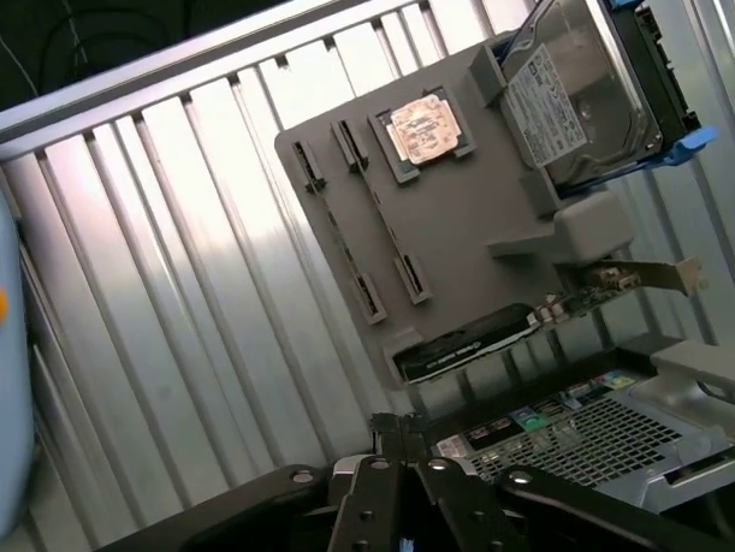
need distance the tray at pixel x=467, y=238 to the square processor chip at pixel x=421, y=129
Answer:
That's roughly 3.5 inches.
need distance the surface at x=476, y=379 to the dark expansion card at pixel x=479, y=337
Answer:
That's roughly 3.7 inches.
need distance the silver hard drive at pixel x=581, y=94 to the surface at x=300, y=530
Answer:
That's roughly 10.0 inches.
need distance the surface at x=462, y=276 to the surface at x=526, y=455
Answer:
That's roughly 5.3 inches.
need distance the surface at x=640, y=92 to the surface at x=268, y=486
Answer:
That's roughly 9.1 inches.
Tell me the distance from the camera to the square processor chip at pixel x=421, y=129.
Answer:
About 13.7 inches.
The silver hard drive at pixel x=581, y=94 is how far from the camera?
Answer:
Approximately 10.0 inches.
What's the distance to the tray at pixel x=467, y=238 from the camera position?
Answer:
Roughly 14.3 inches from the viewpoint.
